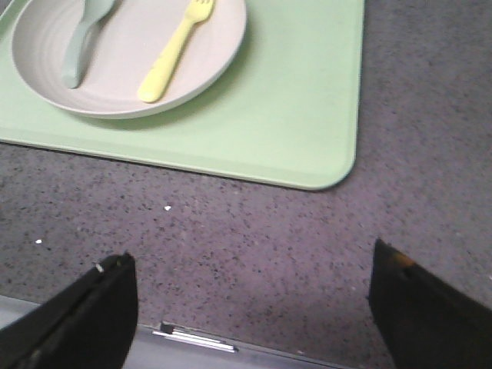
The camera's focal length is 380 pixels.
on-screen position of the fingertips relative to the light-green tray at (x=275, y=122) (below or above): Below
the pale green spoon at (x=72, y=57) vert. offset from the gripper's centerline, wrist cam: Up 4.9 cm
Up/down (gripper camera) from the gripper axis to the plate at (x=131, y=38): Up
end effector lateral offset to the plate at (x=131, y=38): Left 12.1 cm
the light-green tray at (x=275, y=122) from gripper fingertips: 23.2 cm
